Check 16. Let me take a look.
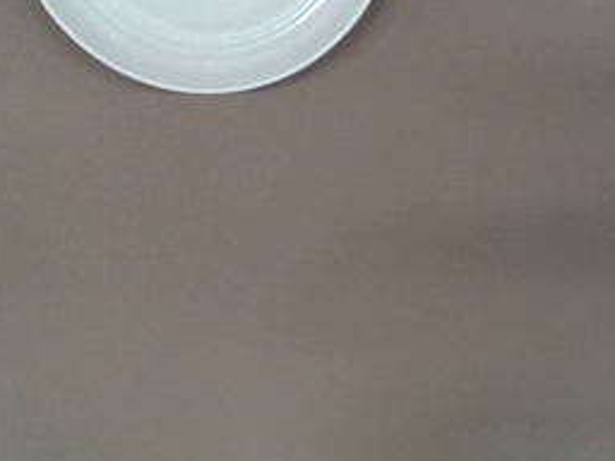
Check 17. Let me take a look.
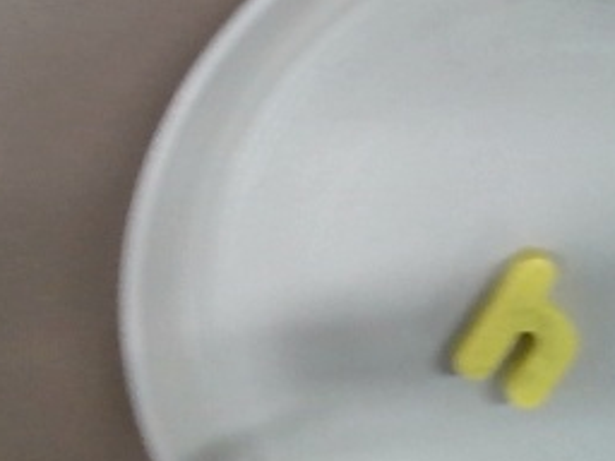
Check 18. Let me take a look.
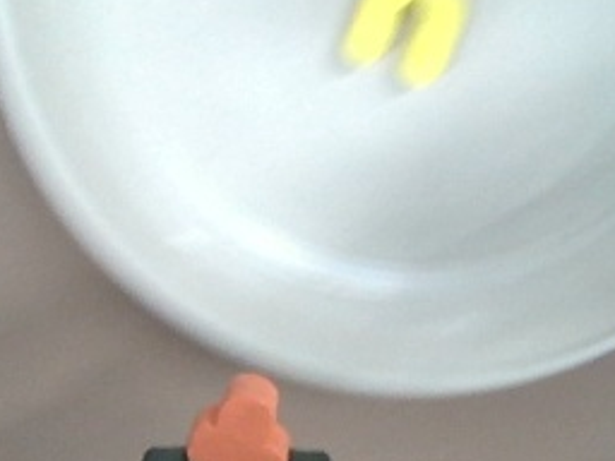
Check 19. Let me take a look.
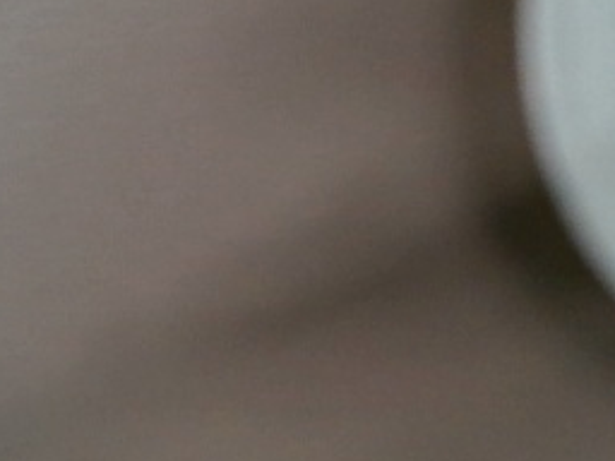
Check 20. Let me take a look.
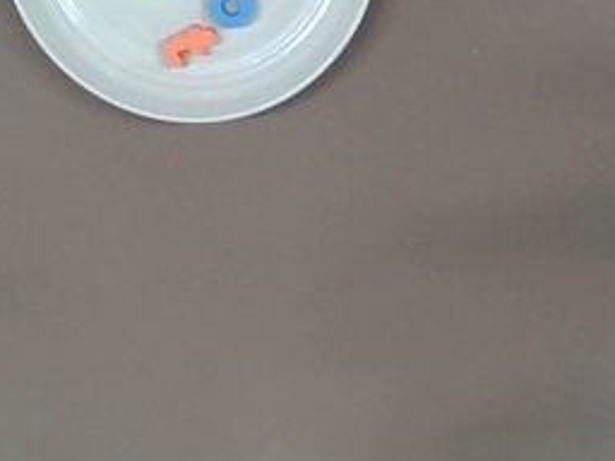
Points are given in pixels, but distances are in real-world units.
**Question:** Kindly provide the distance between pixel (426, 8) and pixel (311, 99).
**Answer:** 8.3 cm.

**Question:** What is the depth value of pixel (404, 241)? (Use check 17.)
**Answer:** 21.7 cm.

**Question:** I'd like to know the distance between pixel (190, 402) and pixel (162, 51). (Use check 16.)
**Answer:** 23.3 cm.

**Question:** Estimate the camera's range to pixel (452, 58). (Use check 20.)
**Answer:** 52.5 cm.

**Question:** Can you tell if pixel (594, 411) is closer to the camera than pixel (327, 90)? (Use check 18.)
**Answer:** No.

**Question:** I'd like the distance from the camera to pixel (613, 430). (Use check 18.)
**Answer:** 26.8 cm.

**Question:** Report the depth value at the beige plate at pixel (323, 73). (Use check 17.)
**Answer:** 20.3 cm.

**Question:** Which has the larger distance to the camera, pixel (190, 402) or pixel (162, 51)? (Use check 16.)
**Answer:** Pixel (190, 402).

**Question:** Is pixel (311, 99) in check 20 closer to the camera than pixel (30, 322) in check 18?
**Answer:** No.

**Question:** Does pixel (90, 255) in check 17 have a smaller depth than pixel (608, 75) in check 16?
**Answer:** Yes.

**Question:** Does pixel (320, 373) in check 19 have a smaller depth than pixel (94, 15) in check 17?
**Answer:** No.

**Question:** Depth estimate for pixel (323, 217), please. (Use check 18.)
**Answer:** 22.9 cm.

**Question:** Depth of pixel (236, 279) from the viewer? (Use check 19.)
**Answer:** 23.9 cm.

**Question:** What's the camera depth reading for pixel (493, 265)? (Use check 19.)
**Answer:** 23.9 cm.

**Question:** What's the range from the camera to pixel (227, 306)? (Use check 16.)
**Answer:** 58.0 cm.

